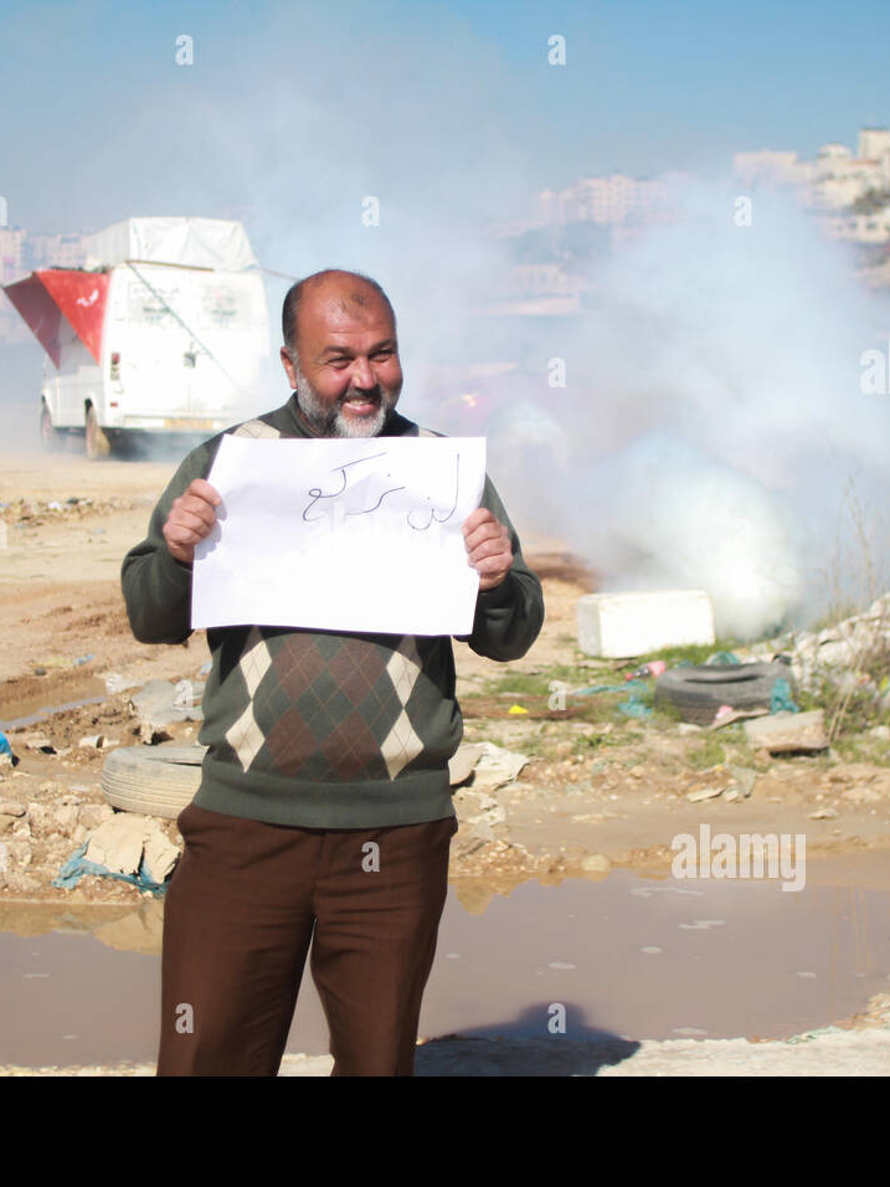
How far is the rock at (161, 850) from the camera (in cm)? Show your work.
Opposite edges: (169, 833), (146, 876)
Real size ≈ 20.9 cm
Apparent size = √((169 - 146)² + (876 - 833)²) = 49 px
Focal length ≈ 1400 px
Depth = focal length · real size / apparent size = 1400 · 20.9 / 49 = 597.1 cm
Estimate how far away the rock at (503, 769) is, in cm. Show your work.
Opposite edges: (481, 752), (528, 764)
Real size ≈ 26.6 cm
Apparent size = √((528 - 481)² + (764 - 752)²) = 49 px
Depth = focal length · real size / apparent size = 1400 · 26.6 / 49 = 760.0 cm
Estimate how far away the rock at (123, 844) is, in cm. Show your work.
Opposite edges: (128, 814), (109, 871)
Real size ≈ 26.7 cm
Apparent size = √((128 - 109)² + (871 - 814)²) = 60 px
Depth = focal length · real size / apparent size = 1400 · 26.7 / 60 = 623.0 cm
